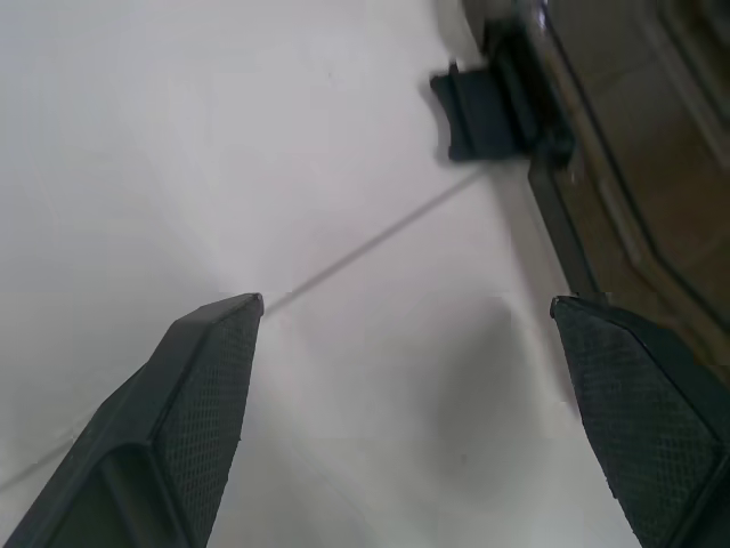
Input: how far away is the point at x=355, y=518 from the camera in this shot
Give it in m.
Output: Roughly 0.109 metres.
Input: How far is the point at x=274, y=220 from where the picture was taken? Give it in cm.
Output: Close to 13.7 centimetres.
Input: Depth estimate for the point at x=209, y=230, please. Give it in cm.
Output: Its depth is about 13.4 centimetres.
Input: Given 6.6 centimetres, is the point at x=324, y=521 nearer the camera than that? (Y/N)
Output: N
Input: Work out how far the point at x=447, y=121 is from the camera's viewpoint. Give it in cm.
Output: Estimated at 15.0 centimetres.
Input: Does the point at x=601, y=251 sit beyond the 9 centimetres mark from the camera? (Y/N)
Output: Y
